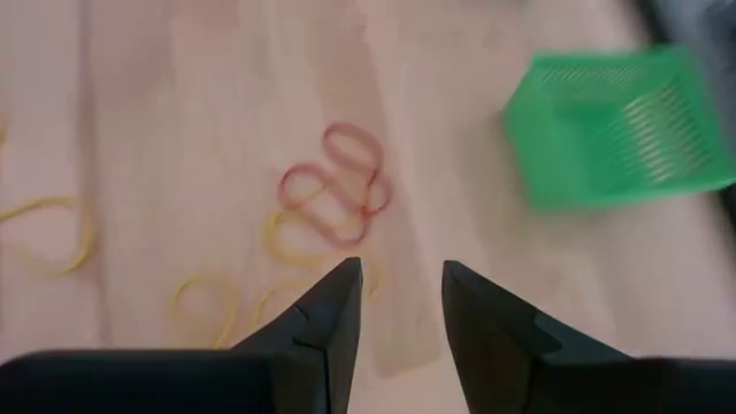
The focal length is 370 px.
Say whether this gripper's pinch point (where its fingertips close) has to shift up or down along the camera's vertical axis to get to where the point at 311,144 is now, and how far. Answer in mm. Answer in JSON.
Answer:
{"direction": "up", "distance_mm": 63}

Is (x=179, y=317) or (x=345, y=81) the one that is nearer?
(x=179, y=317)

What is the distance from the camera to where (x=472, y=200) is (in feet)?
0.907

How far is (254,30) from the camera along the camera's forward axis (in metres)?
0.268

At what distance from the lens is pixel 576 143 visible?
1.041 ft

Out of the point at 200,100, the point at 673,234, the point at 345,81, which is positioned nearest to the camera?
the point at 200,100

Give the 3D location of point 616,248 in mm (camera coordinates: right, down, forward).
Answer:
(201, 32, 300)

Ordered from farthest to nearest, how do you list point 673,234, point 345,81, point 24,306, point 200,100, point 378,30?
point 673,234 → point 378,30 → point 345,81 → point 200,100 → point 24,306

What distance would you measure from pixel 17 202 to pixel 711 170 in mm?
462

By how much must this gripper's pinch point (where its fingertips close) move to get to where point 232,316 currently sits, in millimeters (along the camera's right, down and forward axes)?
(-89, 44, 105)

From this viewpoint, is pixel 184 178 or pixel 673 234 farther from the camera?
pixel 673 234

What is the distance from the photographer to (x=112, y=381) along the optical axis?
3.5 centimetres

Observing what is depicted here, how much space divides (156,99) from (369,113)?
0.141 meters

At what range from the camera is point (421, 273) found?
0.251 metres

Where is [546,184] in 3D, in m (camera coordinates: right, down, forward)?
(0.126, -0.017, 0.263)

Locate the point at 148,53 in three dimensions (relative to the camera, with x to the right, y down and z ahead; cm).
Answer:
(-14.5, -10.2, 24.3)

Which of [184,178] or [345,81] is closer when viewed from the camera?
[184,178]

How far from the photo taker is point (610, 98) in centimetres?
32.5

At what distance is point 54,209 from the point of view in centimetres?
20.5

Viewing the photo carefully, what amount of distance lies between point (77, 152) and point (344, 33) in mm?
196

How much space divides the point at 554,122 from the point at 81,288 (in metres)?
0.299

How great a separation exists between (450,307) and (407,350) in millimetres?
154

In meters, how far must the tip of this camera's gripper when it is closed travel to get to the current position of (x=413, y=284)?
0.143

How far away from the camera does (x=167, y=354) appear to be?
0.115 ft

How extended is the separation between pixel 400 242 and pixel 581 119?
0.208m

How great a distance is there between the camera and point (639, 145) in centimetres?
32.4

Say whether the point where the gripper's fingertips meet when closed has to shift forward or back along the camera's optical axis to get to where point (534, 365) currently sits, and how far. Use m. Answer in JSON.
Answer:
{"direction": "back", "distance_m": 0.051}
